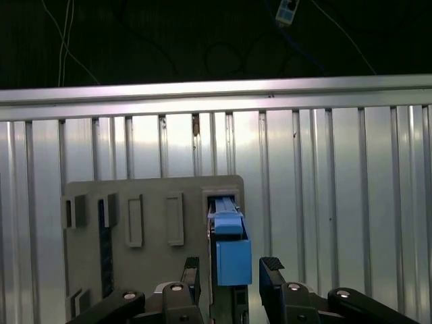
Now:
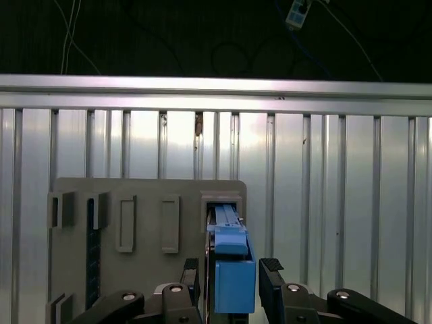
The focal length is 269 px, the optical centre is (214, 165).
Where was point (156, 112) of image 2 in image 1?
[156, 116]
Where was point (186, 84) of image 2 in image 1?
[182, 89]
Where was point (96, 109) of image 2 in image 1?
[99, 117]
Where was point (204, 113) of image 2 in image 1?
[200, 114]
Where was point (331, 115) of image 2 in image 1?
[317, 109]
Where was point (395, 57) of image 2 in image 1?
[384, 47]
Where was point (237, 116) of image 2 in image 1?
[231, 115]
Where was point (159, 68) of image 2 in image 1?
[154, 72]
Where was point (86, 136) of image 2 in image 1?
[92, 142]
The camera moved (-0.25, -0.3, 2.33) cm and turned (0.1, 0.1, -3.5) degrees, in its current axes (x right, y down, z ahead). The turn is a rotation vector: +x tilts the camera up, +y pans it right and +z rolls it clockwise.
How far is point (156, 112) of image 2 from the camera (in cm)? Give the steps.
Same point in image 1: (156, 116)
Lens distortion: small
Without the rotation = (156, 116) rotated by (-0.1, -0.1, 3.5) degrees = (159, 113)
Shift in x = 159 - 156 = 3 px, too small to triangulate
Estimated depth ≈ 29.6 cm
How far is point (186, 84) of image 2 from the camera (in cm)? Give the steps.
Same point in image 1: (182, 89)
Lens distortion: small
Without the rotation = (182, 89) rotated by (-0.1, -0.1, 3.5) degrees = (186, 88)
Shift in y = 88 - 84 = 4 px, too small to triangulate
Estimated depth ≈ 29.5 cm
